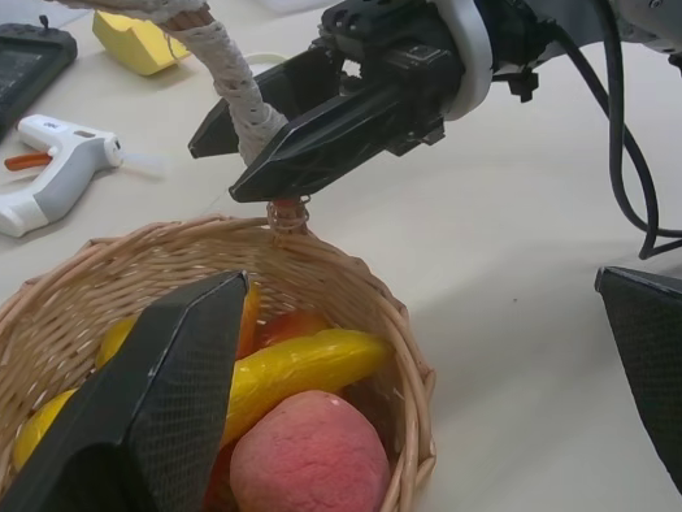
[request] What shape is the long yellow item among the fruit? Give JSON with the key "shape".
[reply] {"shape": "long and slightly curved, like a banana"}
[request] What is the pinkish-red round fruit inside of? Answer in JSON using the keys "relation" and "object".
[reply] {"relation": "in", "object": "wicker basket"}
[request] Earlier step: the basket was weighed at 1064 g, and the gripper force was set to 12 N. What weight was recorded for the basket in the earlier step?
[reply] 1064 g
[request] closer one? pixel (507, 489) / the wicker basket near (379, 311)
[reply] Pretty sure it's the wicker basket near (379, 311).
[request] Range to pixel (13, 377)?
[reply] I'd say 24.4 cm.
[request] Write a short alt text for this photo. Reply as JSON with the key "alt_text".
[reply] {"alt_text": "A black robot gripper at the handle of a wicker basket of fruit on a pale table, seen from another gripper's camera"}
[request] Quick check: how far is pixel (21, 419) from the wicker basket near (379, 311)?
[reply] That's roughly 17.8 cm.
